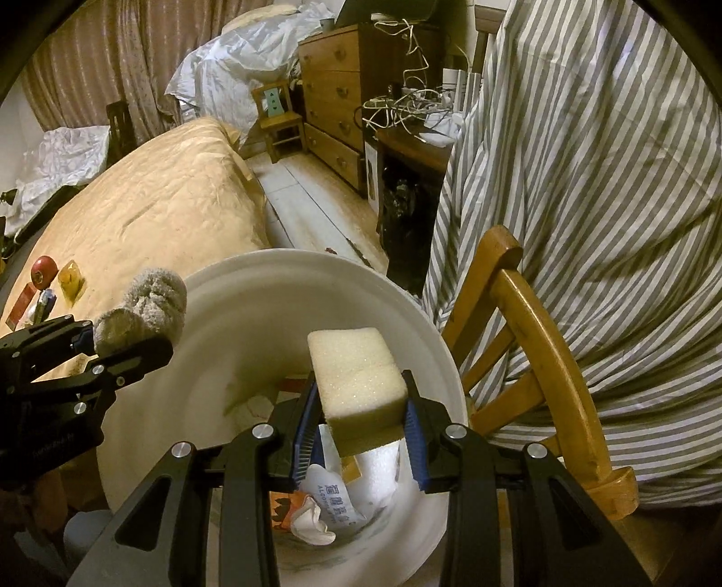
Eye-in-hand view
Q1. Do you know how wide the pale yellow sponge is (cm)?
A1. I'd estimate 3.1 centimeters.

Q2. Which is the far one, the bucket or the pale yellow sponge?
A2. I'd go with the bucket.

